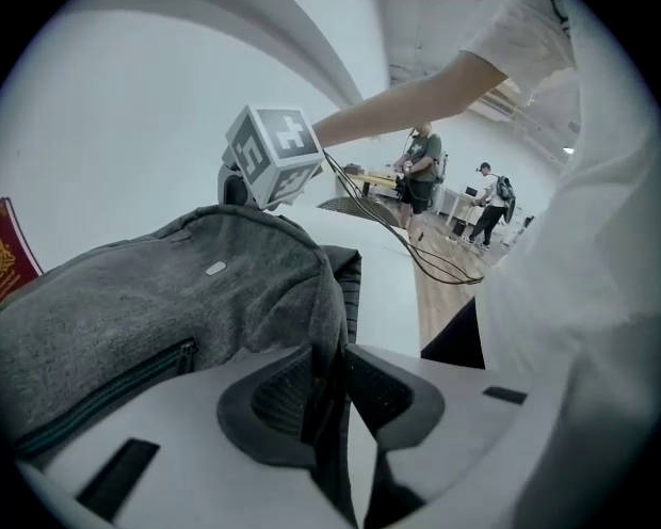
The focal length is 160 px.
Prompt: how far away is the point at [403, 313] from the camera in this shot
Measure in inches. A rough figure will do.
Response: 7 in.

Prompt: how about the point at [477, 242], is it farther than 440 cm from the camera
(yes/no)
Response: No.

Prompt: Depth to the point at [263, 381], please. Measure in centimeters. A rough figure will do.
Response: 6 cm.

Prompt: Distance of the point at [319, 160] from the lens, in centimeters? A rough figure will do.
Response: 15 cm.

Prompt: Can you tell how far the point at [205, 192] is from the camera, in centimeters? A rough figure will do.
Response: 42 cm.

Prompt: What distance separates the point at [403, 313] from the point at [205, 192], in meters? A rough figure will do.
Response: 0.63 m.

